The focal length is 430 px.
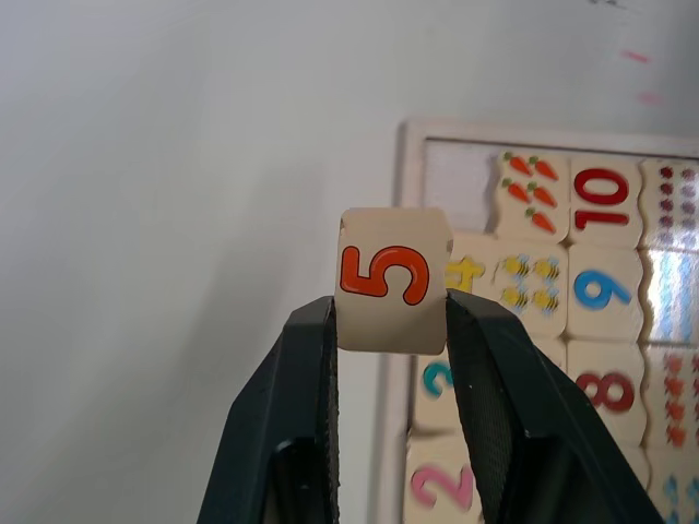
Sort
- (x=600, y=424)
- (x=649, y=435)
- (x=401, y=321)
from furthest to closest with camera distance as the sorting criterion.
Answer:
(x=649, y=435)
(x=401, y=321)
(x=600, y=424)

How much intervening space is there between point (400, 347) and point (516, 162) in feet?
0.348

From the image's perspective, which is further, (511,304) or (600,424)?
(511,304)

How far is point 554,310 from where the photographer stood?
0.518ft

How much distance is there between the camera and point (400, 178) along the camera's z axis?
172 millimetres

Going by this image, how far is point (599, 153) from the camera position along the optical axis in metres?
0.173

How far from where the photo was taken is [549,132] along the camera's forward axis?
0.174 m

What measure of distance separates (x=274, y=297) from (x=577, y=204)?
0.400 ft

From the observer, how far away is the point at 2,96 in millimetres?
184

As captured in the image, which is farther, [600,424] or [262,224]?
[262,224]

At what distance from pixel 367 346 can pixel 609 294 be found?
0.110m

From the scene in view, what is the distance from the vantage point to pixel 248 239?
170 mm

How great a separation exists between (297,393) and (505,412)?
3.1 centimetres

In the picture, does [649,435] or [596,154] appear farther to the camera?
[596,154]

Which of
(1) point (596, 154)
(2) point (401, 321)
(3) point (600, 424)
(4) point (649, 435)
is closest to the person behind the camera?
(3) point (600, 424)

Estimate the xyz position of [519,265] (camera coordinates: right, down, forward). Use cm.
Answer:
(6.3, 0.2, 16.1)

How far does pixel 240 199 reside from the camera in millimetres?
173

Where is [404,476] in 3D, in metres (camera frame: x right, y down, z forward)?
(0.018, 0.075, 0.149)

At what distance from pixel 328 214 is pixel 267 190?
27 mm

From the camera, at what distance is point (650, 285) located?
0.159 m

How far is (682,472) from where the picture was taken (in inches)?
5.84

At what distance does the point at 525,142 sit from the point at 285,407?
0.499 ft

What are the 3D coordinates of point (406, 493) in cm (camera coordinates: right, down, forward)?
(1.9, 8.1, 14.7)
